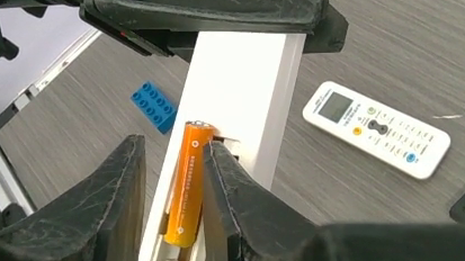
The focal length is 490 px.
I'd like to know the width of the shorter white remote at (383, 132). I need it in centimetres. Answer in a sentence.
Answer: To grasp the shorter white remote at (383, 132), the gripper must open about 5 cm.
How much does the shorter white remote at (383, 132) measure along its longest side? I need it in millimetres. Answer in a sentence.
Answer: Taking its longest dimension, the shorter white remote at (383, 132) measures about 128 mm.
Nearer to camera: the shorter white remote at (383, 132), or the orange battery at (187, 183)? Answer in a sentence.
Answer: Between the shorter white remote at (383, 132) and the orange battery at (187, 183), the one more in the foreground is the orange battery.
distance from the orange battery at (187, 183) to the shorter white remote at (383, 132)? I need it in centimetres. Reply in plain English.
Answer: Straight-line distance, the orange battery at (187, 183) to the shorter white remote at (383, 132): 34 cm.
